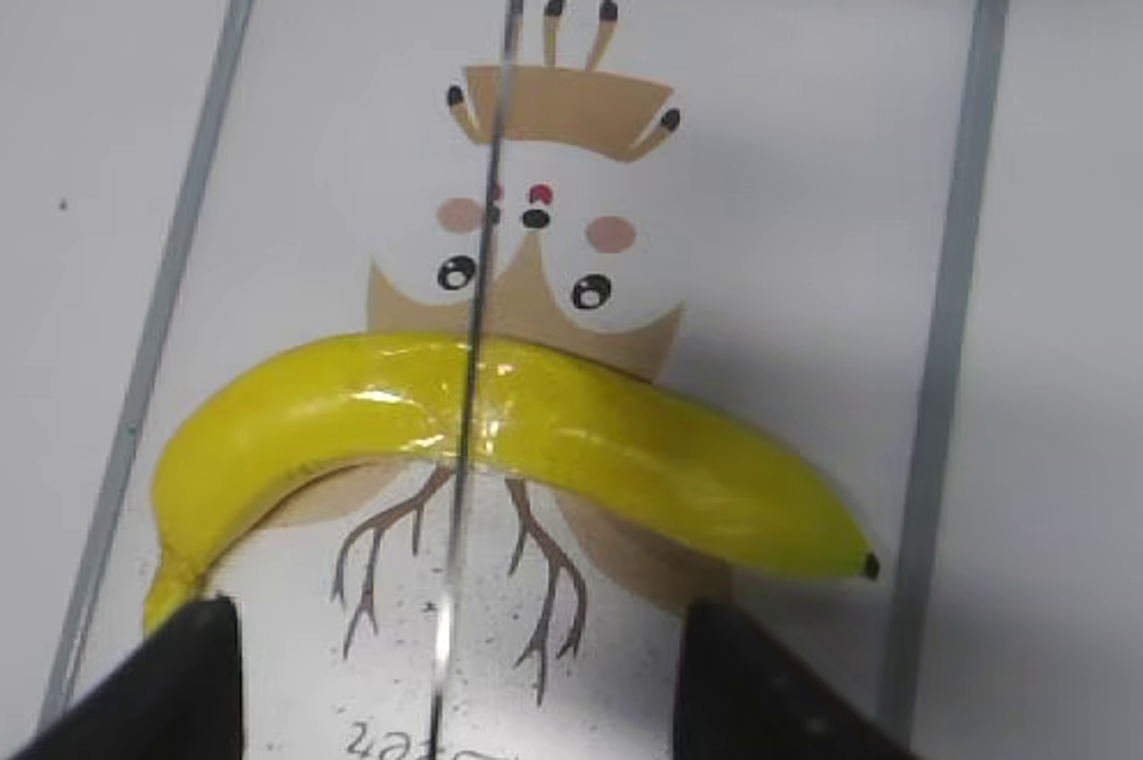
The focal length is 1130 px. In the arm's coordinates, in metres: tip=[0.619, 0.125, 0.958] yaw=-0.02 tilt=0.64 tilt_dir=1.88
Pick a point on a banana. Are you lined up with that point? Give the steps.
Banana: pixel (561, 420)
Where the gripper would land if it went straight down: (612, 679)
Error right in the picture ≈ -0.007 m
Error up in the picture ≈ 0.060 m
Picture right, in the arm's axes = (cos(yaw), sin(yaw)) = (cos(-0.02), sin(-0.02)) = (1.000, -0.020)
Picture up, in the arm's axes = (-sin(yaw), cos(yaw)) = (0.020, 1.000)
Move = error right × picture right + error up × picture up = -0.007 × (1.000, -0.020) + 0.060 × (0.020, 1.000) = (-0.006, 0.060) m
New position = tip + move = (0.619, 0.125) + (-0.006, 0.060) = (0.613, 0.185) m
Distance to move = √((-0.006)² + 0.060²) = 0.060 m
Lined up (within 0.02 m)? 0.060 ≥ 0.02, so no
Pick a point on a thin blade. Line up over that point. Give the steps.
Thin blade: pixel (448, 602)
Where the gripper would land if it went straight down: (612, 679)
Error right in the picture ≈ -0.042 m
Error up in the picture ≈ 0.019 m
Picture right, in the arm's axes = (cos(yaw), sin(yaw)) = (cos(-0.02), sin(-0.02)) = (1.000, -0.020)
Picture up, in the arm's axes = (-sin(yaw), cos(yaw)) = (0.020, 1.000)
Move = error right × picture right + error up × picture up = -0.042 × (1.000, -0.020) + 0.019 × (0.020, 1.000) = (-0.042, 0.020) m
New position = tip + move = (0.619, 0.125) + (-0.042, 0.020) = (0.577, 0.145) m
Distance to move = √((-0.042)² + 0.020²) = 0.047 m
Lined up before moving (within 0.02 m)? 0.047 ≥ 0.02, so no
